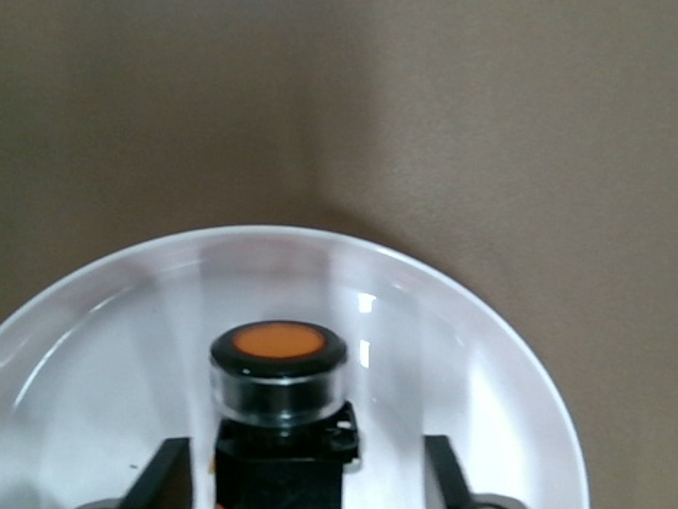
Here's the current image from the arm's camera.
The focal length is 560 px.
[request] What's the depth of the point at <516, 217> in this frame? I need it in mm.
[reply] 161 mm
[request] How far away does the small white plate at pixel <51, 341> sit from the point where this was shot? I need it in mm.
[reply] 148 mm
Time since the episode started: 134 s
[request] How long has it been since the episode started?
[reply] 134 seconds
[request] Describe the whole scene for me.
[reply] A white plate sits on a plain brown surface and is cut off by the bottom of the photo. A black push-button part with an orange top and a shiny metallic collar is over the plate, with dark gripper fingers on either side of it. Light reflects off the plate's glossy surface.
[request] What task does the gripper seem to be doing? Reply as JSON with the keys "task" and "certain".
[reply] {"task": "picking up or putting down a push-button part at a white plate", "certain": false}
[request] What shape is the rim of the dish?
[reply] The rim is round, though only part of it is in view.
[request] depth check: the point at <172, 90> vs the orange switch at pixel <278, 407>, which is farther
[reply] the point at <172, 90>
